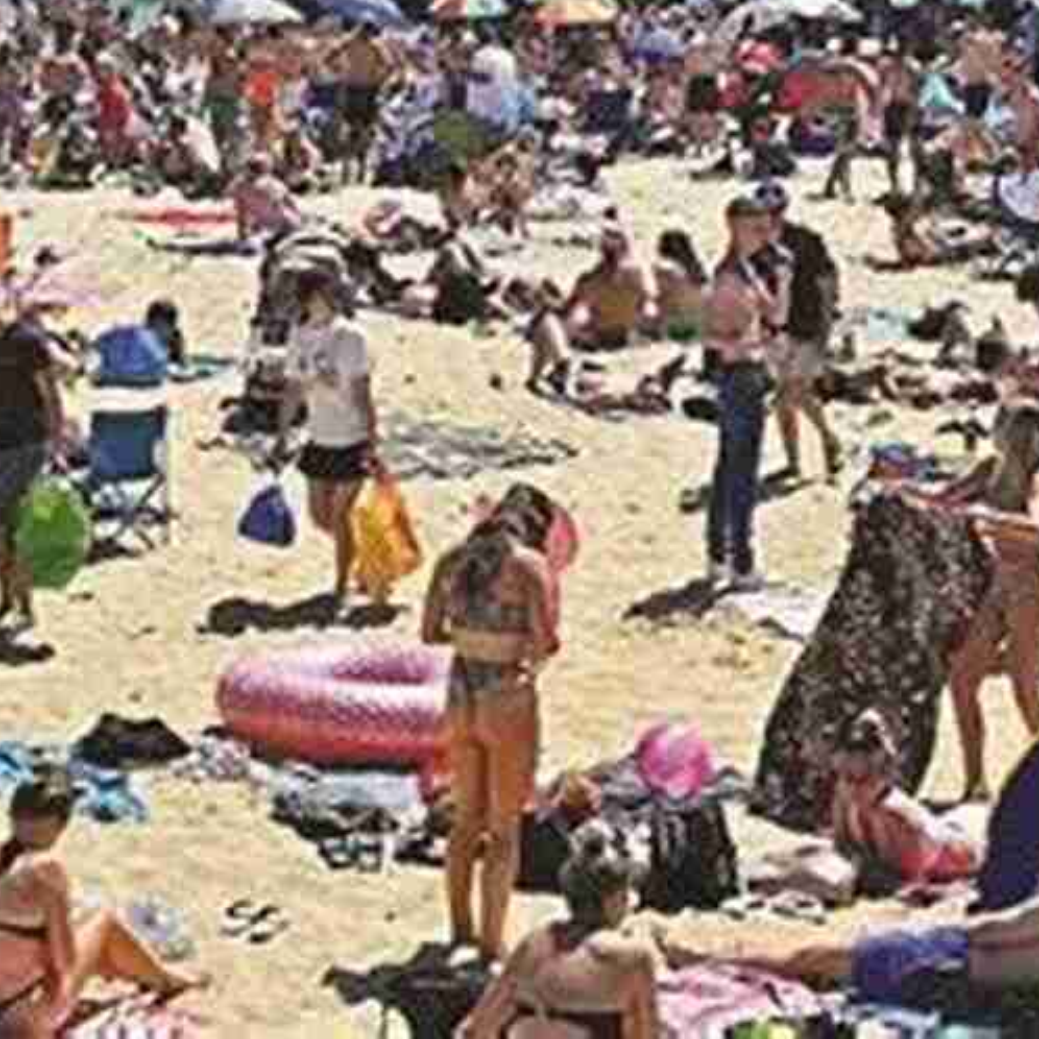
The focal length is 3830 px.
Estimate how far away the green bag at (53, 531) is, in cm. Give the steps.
Edge pixels: (64, 476), (36, 588)
Physical size ≈ 36.6 cm
Size in pixels = √((64 - 36)² + (588 - 476)²) = 115 px
Distance from the camera = focal length × physical size / size in pixels = 3830 × 36.6 / 115 = 1218.9 cm
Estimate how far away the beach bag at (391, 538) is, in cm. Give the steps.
Edge pixels: (383, 475), (385, 600)
Physical size ≈ 41.2 cm
Size in pixels = √((385 - 383)² + (600 - 475)²) = 125 px
Distance from the camera = focal length × physical size / size in pixels = 3830 × 41.2 / 125 = 1262.4 cm
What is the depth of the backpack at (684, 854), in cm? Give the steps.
Edge pixels: (701, 798), (701, 910)
Physical size ≈ 26.9 cm
Size in pixels = 910 - 798 = 112 px
Distance from the camera = focal length × physical size / size in pixels = 3830 × 26.9 / 112 = 919.9 cm
